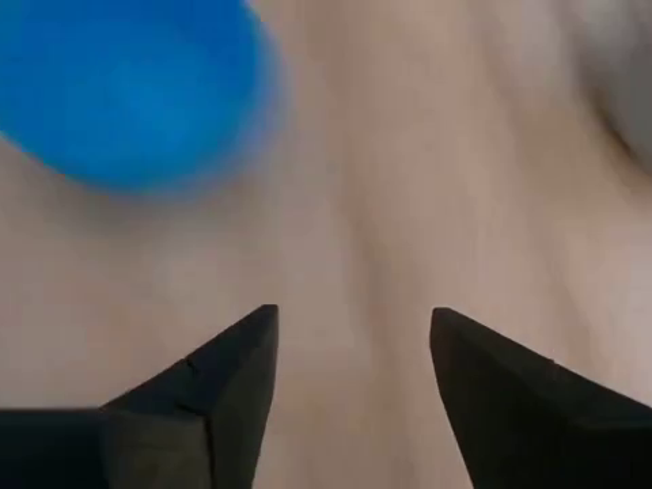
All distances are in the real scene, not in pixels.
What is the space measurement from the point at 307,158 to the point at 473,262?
11.3 centimetres

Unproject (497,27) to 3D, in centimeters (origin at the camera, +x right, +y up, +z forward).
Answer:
(12.3, 15.5, 31.5)

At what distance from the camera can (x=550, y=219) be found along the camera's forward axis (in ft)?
0.928

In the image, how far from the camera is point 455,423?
0.091m

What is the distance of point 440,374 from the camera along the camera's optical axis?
0.099m

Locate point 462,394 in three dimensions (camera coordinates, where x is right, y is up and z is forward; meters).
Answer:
(0.027, -0.030, 0.088)

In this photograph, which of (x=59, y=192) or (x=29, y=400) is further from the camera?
(x=59, y=192)

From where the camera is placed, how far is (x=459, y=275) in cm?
25.3

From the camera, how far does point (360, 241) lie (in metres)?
0.240

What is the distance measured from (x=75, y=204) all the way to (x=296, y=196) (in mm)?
107

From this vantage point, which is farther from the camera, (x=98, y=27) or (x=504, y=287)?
(x=504, y=287)

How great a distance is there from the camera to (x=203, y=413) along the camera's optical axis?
0.058m

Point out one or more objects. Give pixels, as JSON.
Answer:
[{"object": "light blue bowl", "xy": [116, 88]}]

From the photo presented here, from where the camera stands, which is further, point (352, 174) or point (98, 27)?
point (352, 174)

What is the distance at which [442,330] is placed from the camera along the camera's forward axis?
0.322 ft

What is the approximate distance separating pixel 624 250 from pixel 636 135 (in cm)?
7.8

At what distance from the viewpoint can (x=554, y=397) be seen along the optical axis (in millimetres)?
63

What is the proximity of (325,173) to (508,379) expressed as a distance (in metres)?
0.187
